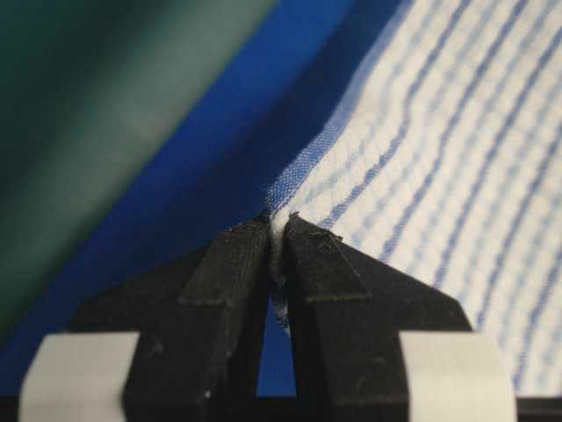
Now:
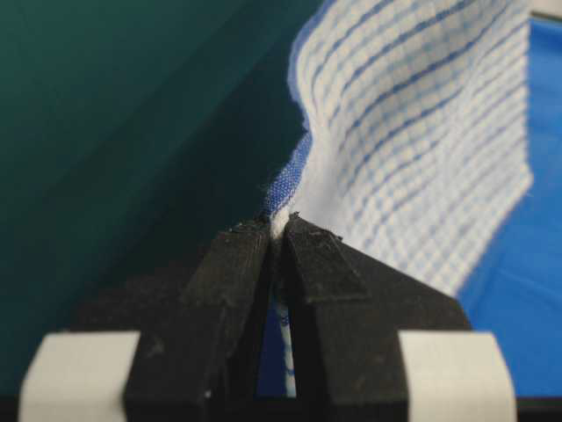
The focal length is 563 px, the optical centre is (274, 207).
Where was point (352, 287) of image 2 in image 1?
on the gripper
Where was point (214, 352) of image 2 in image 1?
on the gripper
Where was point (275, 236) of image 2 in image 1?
moved
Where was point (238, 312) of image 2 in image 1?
on the gripper
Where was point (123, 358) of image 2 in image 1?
on the gripper
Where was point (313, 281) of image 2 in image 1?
on the gripper
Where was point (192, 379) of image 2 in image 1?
on the gripper
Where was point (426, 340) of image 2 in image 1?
on the gripper
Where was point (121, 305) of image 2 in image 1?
on the gripper
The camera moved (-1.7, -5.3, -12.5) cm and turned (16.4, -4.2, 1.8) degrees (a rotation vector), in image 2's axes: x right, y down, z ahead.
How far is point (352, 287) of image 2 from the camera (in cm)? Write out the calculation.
Match in image 1: it moves with the camera, so can't triangulate
Depth ≈ 10.2 cm
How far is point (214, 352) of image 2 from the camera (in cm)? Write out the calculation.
Match in image 1: it moves with the camera, so can't triangulate
Depth ≈ 8.7 cm
